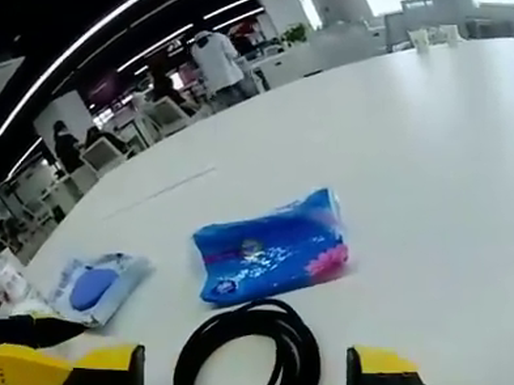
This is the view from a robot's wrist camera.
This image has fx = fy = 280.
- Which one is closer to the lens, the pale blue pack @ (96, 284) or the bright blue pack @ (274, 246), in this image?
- the bright blue pack
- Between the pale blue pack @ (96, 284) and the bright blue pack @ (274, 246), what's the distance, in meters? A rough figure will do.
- 0.26 meters
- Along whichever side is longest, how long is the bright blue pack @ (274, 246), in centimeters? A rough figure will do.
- 13 centimeters
